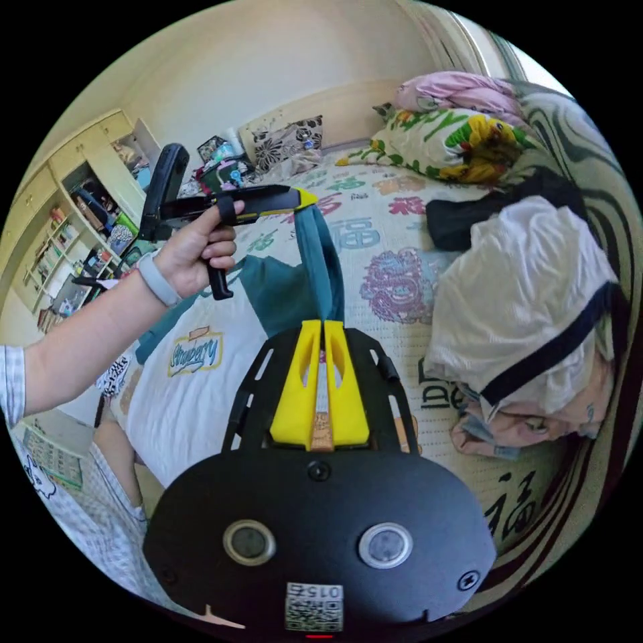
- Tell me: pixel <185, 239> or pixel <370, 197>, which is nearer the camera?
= pixel <185, 239>
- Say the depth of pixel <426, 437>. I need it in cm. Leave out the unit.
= 16.0
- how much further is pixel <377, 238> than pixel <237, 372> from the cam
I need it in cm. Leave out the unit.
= 6.5
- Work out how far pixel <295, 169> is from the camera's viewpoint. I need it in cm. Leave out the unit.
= 97.2
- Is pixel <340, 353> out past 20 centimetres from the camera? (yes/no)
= no
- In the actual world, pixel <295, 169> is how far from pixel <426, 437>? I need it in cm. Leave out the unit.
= 141.1
